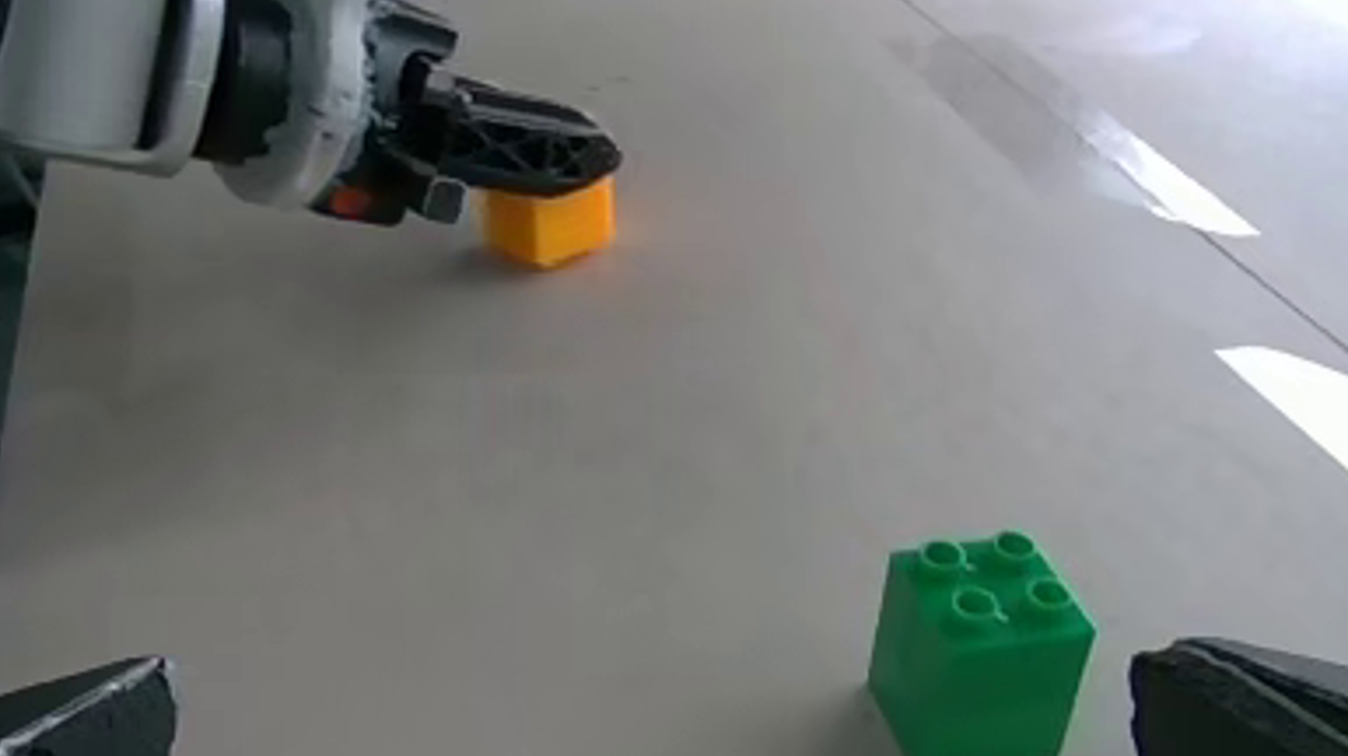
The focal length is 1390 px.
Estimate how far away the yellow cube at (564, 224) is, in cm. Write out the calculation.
Actual size ≈ 4.2 cm
Endpoints: (484, 236), (613, 217)
Size in the image = √((613 − 484)² + (236 − 217)²) = 130 px
Distance from the camera = focal length × actual size / size in the image = 1390 × 4.2 / 130 = 44.9 cm
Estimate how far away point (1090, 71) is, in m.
0.56
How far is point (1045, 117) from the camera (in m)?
0.53
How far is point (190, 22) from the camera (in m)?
0.34
